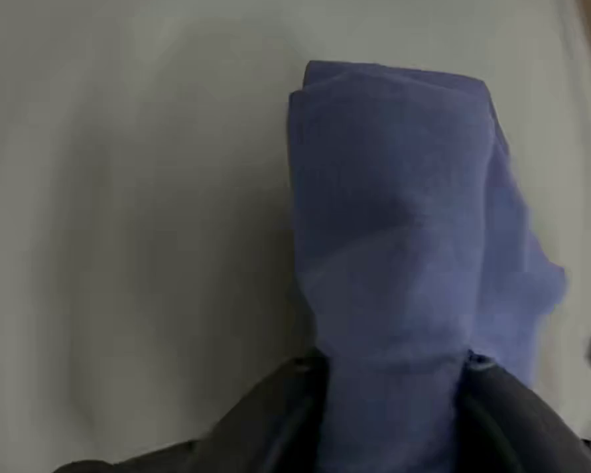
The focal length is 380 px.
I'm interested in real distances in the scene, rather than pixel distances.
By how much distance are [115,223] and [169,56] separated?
0.06 metres

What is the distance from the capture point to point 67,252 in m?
0.11

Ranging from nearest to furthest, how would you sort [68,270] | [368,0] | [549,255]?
[68,270] < [368,0] < [549,255]

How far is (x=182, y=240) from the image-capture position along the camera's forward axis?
0.440 feet

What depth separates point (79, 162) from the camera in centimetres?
11.3

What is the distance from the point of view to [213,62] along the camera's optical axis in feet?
0.46

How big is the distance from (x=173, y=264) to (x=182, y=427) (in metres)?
0.06

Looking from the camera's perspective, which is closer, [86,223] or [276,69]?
[86,223]

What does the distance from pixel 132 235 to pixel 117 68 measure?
5.8cm

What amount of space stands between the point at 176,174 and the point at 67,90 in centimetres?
4.9

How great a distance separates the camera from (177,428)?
12.6cm

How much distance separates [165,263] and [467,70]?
0.26 meters

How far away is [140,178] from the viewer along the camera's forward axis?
12.6 centimetres

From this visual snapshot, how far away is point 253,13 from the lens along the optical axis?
150 mm

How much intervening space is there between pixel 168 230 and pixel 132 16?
0.263 feet

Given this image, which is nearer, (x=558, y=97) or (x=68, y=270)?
(x=68, y=270)

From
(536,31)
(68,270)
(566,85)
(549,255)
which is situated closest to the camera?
(68,270)

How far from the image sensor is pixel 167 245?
0.429 ft

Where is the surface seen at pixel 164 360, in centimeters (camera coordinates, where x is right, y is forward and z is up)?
(-4.8, 12.7, -4.4)

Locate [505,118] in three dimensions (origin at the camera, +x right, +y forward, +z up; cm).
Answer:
(18.8, 29.3, 10.7)

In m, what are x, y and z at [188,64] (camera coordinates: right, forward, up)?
(-0.044, 0.135, 0.064)

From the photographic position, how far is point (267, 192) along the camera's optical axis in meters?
0.15

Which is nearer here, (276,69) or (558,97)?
(276,69)
